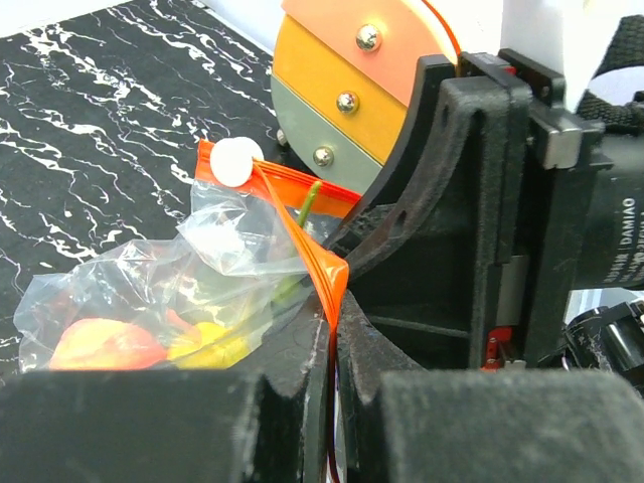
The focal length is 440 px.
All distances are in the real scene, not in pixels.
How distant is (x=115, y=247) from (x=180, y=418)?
1.422ft

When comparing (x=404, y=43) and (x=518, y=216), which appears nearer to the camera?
(x=518, y=216)

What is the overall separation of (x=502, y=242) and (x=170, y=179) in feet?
1.438

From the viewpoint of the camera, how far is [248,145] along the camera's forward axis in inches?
5.51

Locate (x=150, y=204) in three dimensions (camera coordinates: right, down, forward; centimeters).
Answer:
(-18.0, -3.8, 46.3)

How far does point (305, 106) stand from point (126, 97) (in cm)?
23.2

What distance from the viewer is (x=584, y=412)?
0.031 metres

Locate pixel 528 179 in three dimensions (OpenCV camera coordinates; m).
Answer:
(0.054, -0.016, 0.111)

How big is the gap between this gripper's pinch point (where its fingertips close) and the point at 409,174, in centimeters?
5.2

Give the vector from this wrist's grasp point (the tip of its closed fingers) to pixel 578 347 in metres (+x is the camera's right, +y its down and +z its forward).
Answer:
(0.233, 0.078, 0.240)

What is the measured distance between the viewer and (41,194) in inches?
17.03

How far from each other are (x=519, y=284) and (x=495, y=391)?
4.09 inches

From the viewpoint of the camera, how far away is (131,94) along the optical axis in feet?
1.804

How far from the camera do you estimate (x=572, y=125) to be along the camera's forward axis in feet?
0.309

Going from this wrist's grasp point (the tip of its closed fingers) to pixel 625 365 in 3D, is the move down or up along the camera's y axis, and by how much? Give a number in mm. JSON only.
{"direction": "down", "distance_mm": 86}

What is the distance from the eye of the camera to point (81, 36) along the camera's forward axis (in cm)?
58.4

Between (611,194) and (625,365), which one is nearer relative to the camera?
(611,194)

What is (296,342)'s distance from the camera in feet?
0.318

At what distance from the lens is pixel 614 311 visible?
0.370 meters

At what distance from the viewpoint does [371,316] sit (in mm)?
142

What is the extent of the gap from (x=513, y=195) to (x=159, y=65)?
601 millimetres

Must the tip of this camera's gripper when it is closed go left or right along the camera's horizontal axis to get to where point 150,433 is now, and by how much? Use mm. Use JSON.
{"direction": "left", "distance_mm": 16}

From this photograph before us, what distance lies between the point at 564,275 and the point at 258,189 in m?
0.095

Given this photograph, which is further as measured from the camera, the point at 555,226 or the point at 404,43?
the point at 404,43

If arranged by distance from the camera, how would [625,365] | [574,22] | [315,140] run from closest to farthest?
1. [574,22]
2. [625,365]
3. [315,140]

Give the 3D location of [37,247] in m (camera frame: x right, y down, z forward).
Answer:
(-0.257, 0.005, 0.401)

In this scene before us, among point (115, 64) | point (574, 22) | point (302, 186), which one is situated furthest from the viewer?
point (115, 64)
